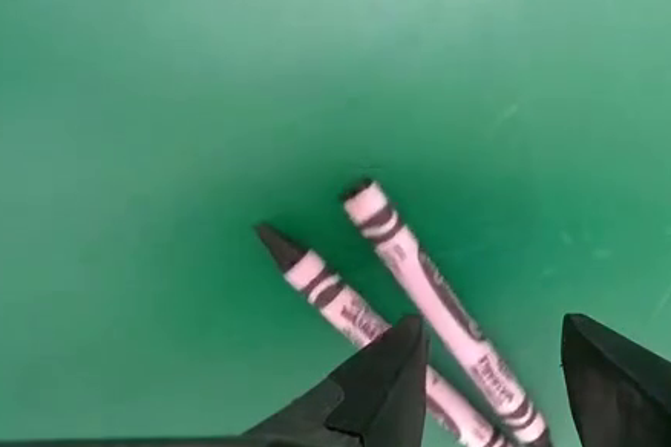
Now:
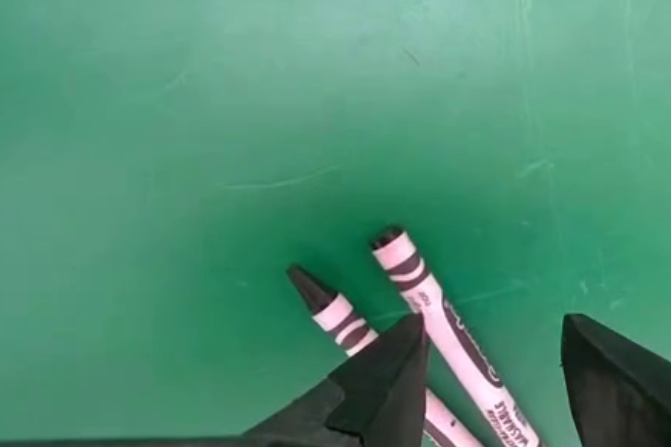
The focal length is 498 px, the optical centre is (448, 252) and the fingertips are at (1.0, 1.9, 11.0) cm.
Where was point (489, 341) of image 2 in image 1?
[469, 295]
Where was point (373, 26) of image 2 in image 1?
out of view
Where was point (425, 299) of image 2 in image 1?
[400, 253]
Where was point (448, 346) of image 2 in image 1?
[426, 303]
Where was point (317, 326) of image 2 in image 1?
[289, 286]
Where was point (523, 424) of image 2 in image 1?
[507, 378]
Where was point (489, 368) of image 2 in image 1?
[470, 322]
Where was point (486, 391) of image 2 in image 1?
[468, 346]
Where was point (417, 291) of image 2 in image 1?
[391, 245]
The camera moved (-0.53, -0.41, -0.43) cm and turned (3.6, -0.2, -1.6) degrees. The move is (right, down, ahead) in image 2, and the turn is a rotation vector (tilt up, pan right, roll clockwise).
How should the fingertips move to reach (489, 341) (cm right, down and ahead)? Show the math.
Same point in image 1: (469, 295)
Lens distortion: small
With the camera's turn undone = (469, 295) rotated by (-3.6, 0.2, 1.6) degrees = (469, 327)
Parallax in x = 469 - 489 = -20 px
Pixels from centre = 469 - 448 = 21 px
Depth = (focal length * move right - pixels from centre * move ahead) / parallax = (498 * (-0.53) - 21 * (-0.43)) / (-20) = (-263.94 - (-9.03)) / (-20) = -254.91 / (-20) = 12.7 cm
Right of the camera = (x - centre x) * depth / focal length = (489 - 448) * 12.7 / 498 = 1.0 cm
Down from the camera = (y - centre y) * depth / focal length = (341 - 252) * 12.7 / 498 = 2.3 cm
Offset = (right, down, depth) - fingertips = (1.0, 2.3, 12.7) - (1.0, 1.9, 11.0) = (0.0, 0.4, 1.7) cm
Between the fingers? no
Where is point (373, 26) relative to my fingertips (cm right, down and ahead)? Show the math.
Same point in image 1: out of view, so can't triangulate
Depth by eye ~ 10.7 cm
Right of the camera = (x - centre x) * depth / focal length = (373 - 448) * 10.7 / 498 = -1.6 cm
Down from the camera = (y - centre y) * depth / focal length = (26 - 252) * 10.7 / 498 = -4.9 cm
Offset = (right, down, depth) - fingertips = (-1.6, -4.9, 10.7) - (1.0, 1.9, 11.0) = (-2.6, -6.8, -0.3) cm
Between the fingers? no
